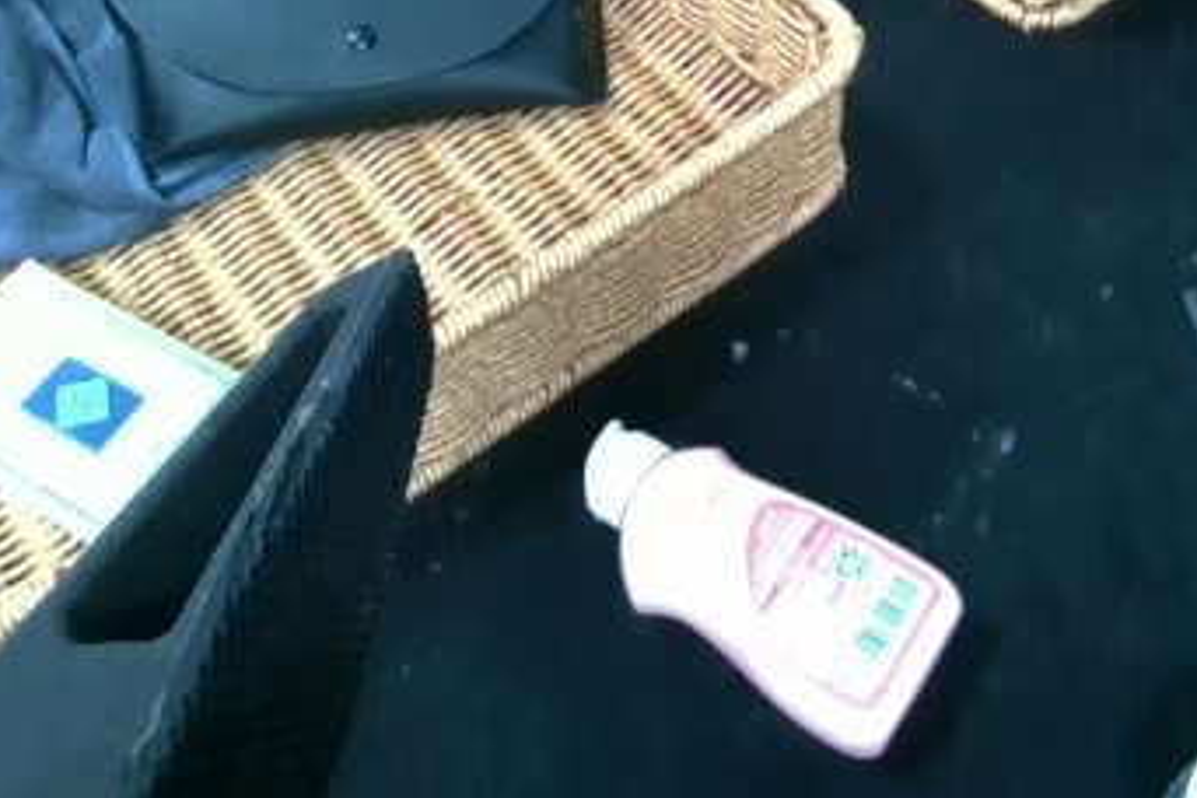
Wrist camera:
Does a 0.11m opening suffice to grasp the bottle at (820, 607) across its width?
yes
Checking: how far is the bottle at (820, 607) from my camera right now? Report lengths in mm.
around 300mm
